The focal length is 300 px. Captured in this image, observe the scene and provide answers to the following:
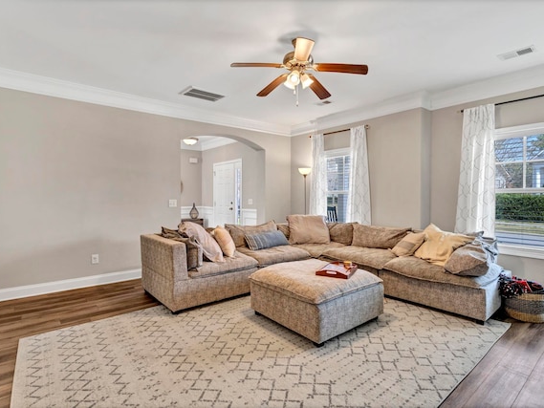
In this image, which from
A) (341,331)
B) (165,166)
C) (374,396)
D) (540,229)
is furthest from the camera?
(165,166)

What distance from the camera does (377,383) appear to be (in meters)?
2.02

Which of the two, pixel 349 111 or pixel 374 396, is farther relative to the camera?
pixel 349 111

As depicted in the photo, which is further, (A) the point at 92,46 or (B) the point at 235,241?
(B) the point at 235,241

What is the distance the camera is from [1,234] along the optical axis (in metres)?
3.71

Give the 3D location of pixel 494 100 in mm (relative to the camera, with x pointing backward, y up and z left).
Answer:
(-3963, 1377, -2975)

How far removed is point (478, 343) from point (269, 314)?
1857mm

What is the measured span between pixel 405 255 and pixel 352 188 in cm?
178

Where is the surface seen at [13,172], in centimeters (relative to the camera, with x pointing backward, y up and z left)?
(-378, 39, 320)

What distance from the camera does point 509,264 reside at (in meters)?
3.86

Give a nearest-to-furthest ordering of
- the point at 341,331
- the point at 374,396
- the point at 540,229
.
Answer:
the point at 374,396
the point at 341,331
the point at 540,229

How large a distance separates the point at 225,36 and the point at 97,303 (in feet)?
10.8

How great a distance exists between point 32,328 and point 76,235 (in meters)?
1.52

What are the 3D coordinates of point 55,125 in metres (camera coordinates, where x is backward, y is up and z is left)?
(-4.04, 1.04, 2.87)

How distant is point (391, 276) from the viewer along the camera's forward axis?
369cm

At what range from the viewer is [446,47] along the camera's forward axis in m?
3.04

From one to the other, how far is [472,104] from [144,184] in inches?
195

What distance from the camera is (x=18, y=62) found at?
11.4 feet

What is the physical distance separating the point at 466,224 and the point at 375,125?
2.10 meters

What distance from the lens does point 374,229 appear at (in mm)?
4664

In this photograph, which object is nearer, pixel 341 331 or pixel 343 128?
pixel 341 331

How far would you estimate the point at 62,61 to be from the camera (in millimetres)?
3421

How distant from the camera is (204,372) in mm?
2166
